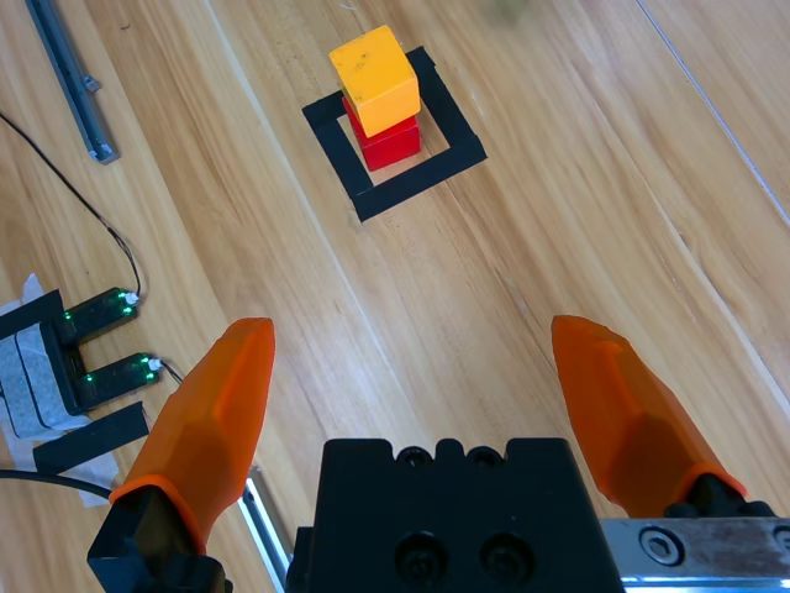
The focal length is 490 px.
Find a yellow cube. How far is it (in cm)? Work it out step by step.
Pixel: (377, 74)
Opposite edges: (347, 95), (410, 64)
Size in pixels = sqrt((410 - 347)^2 + (95 - 64)^2) = 70 px
Real size ≈ 4.0 cm
Distance from the camera = focal length * real size / size in pixels = 490 * 4.0 / 70 = 28.0 cm
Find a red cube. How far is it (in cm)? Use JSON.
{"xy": [393, 145], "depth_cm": 32.8}
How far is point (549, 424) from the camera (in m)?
0.322
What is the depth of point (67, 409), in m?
0.332
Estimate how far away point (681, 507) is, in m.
0.084
